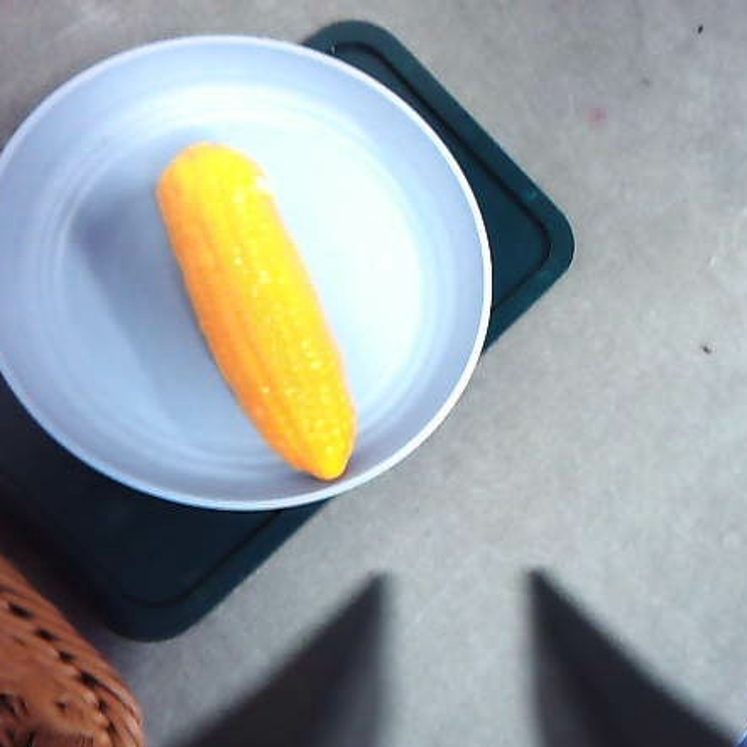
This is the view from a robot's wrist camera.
Question: What would a ruler say the corn is, lengthwise? In inches, please. Round it. Return JSON.
Answer: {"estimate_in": 5}

Question: Check whether the corn measures more than 3 inches from side to side. Return JSON.
Answer: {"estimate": false}

Question: Straight-line distance, the brown wicker basket at <24, 719> to the corn at <261, 313>? In inches, please. Round it. Return JSON.
Answer: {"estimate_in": 6}

